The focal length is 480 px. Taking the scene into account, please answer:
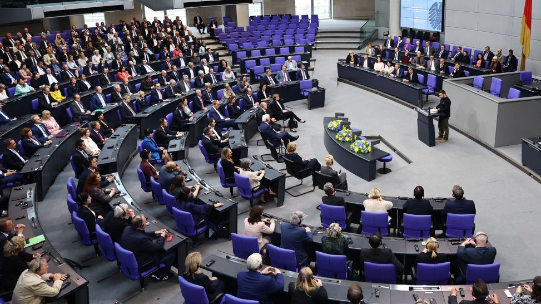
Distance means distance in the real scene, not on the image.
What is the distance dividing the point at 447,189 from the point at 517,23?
10470 millimetres

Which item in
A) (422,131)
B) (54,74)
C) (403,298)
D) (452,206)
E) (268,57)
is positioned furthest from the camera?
(268,57)

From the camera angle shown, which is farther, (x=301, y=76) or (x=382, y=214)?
(x=301, y=76)

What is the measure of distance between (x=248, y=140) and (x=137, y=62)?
8.44 metres

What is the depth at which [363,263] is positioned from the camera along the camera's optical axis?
22.1 ft

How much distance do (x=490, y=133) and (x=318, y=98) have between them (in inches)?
251

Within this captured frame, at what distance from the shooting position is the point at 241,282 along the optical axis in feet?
20.0

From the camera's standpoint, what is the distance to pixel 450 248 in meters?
7.09

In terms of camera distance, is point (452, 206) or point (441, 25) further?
point (441, 25)

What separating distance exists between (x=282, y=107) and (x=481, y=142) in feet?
19.4

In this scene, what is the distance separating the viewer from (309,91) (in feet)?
56.3

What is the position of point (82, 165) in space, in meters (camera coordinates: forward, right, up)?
(10.53, -4.11, -0.30)

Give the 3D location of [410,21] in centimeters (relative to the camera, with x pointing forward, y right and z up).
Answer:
(2397, 695, 644)

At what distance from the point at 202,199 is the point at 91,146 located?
411 cm

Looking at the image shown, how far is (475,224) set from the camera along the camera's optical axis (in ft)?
29.8

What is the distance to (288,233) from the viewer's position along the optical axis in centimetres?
725

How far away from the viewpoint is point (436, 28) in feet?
73.6

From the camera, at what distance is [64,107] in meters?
14.4

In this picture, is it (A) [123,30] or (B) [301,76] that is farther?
(A) [123,30]

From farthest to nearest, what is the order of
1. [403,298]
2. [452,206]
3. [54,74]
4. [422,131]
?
[54,74] > [422,131] > [452,206] > [403,298]

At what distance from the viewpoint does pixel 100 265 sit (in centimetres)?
808

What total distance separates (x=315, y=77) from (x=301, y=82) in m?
3.56

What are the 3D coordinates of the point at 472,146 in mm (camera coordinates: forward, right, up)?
(12875, 5380, 156)
